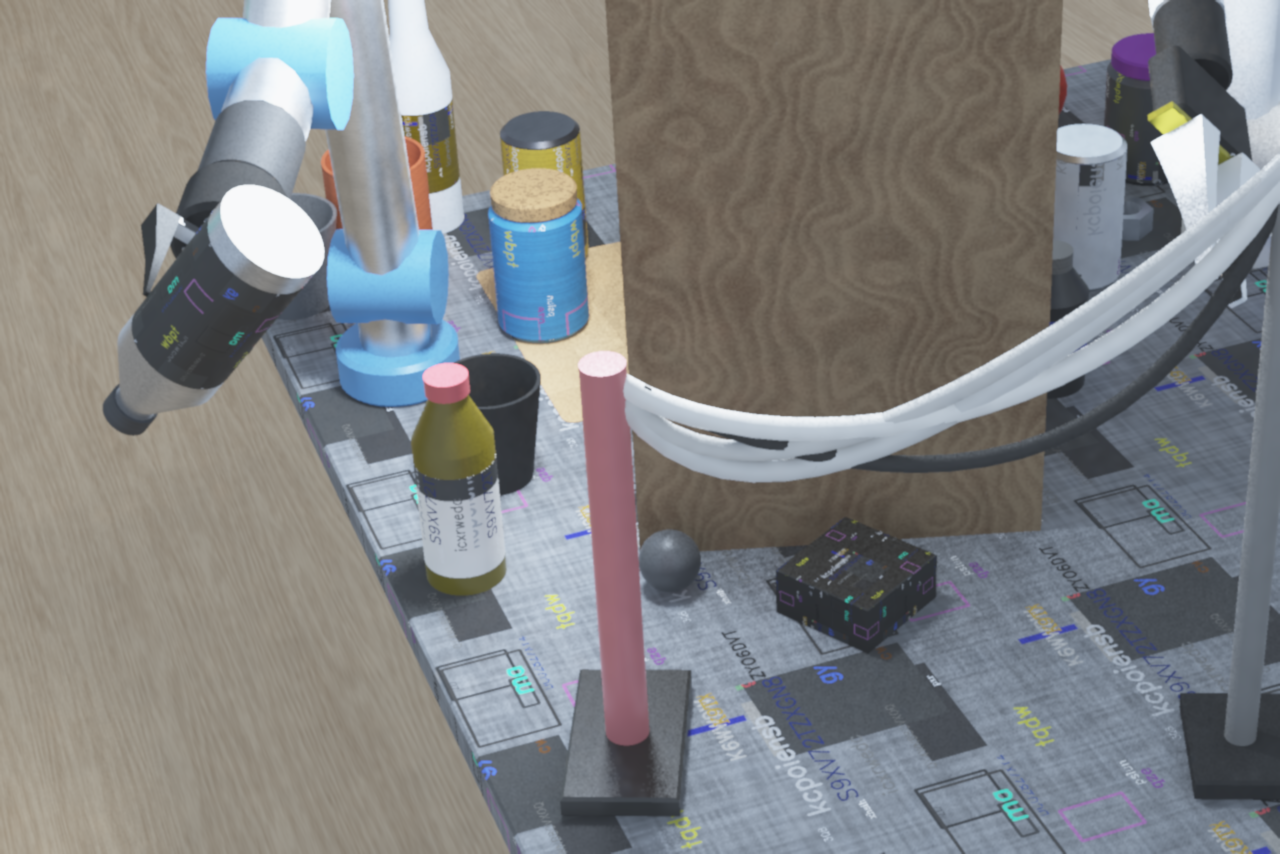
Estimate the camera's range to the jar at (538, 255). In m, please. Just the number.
1.98
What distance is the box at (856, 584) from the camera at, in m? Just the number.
1.68
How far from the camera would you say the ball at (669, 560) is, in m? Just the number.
1.71
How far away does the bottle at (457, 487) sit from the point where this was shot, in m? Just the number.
1.70
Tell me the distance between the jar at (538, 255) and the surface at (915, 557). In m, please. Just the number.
0.44
